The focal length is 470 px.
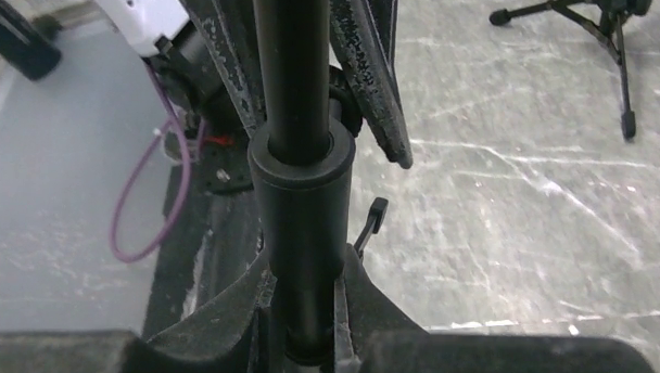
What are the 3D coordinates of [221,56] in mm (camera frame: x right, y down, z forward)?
(-24, -28, 103)

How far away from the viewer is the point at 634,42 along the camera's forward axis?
44.4cm

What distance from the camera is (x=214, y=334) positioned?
0.251 ft

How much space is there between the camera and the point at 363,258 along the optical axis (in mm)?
423

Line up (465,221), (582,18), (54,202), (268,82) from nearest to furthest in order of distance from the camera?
(268,82), (465,221), (582,18), (54,202)

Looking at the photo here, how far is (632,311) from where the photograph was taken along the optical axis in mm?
334

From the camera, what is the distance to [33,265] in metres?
0.55

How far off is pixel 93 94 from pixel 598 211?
0.66 m

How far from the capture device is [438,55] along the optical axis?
515 mm

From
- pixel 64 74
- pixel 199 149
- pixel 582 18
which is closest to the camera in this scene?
pixel 582 18

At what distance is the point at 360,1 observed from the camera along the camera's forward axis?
0.10 m

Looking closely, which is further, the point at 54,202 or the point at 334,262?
the point at 54,202

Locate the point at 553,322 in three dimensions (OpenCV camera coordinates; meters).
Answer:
(0.166, 0.101, 0.347)

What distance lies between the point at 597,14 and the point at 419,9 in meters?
0.19

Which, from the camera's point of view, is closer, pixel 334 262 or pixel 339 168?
pixel 339 168

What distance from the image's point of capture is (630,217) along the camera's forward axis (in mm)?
367

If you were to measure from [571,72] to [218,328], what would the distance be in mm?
466

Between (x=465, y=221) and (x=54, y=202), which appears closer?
(x=465, y=221)

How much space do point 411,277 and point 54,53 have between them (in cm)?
69.6

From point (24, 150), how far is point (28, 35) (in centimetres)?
18.5

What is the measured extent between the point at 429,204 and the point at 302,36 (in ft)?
1.24

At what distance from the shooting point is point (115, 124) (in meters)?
0.64

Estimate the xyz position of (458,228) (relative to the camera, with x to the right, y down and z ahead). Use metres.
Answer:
(0.112, 0.036, 0.408)
